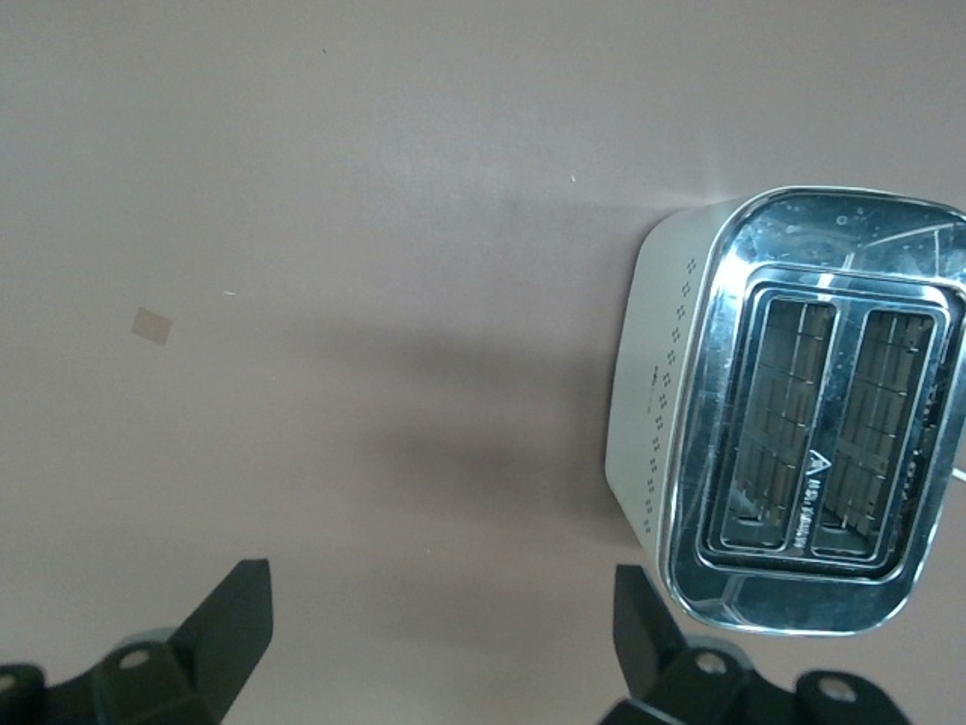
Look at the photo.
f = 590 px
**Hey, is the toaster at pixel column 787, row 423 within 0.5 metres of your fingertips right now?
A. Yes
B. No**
A

